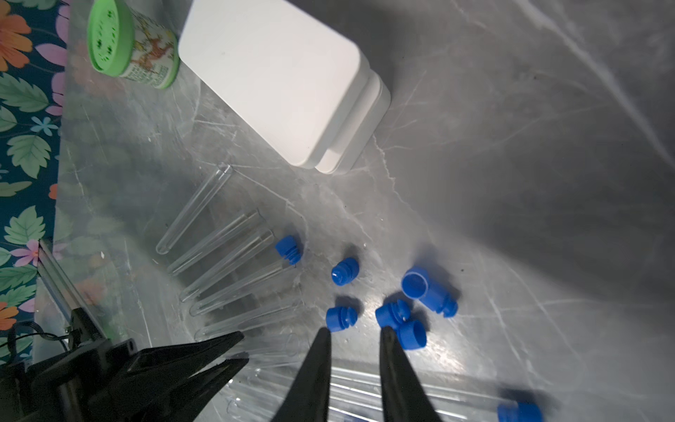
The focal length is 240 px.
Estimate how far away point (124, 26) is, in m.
0.217
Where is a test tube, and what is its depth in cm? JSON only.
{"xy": [209, 186], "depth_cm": 24.7}
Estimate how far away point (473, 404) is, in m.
0.144
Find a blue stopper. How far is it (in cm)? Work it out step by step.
Pixel: (341, 317)
Endpoints: (325, 321), (357, 314)
Apparent span = √((357 - 325)² + (321 - 314)²) = 33 px
Real span ≈ 2.3 cm
Depth = focal length · real span / apparent span = 240 · 2.3 / 33 = 16.7 cm
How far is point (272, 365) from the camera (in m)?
0.216
